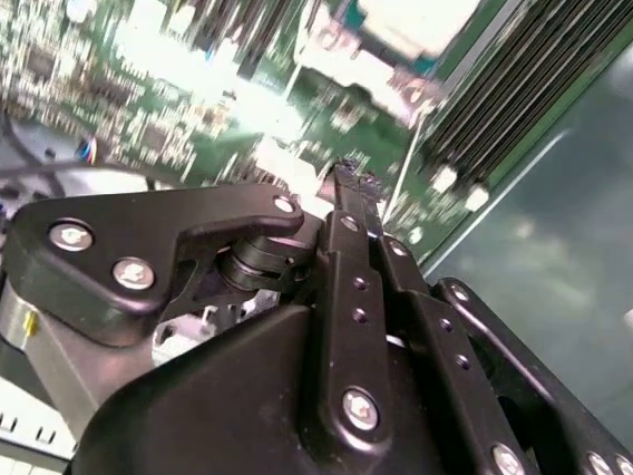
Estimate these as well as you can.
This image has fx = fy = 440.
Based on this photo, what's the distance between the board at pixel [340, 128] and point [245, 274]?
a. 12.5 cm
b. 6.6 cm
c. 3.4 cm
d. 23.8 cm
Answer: a. 12.5 cm
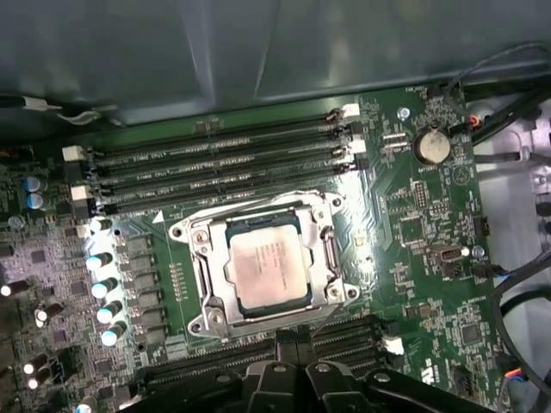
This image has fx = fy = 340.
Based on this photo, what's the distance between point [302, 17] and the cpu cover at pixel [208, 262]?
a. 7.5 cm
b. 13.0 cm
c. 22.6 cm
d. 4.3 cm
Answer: b. 13.0 cm
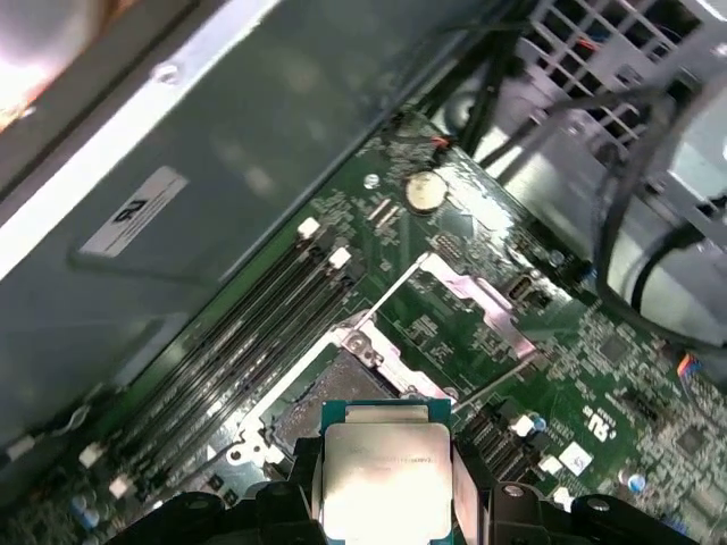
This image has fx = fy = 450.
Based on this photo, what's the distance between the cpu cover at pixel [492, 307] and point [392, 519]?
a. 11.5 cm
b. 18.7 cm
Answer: a. 11.5 cm
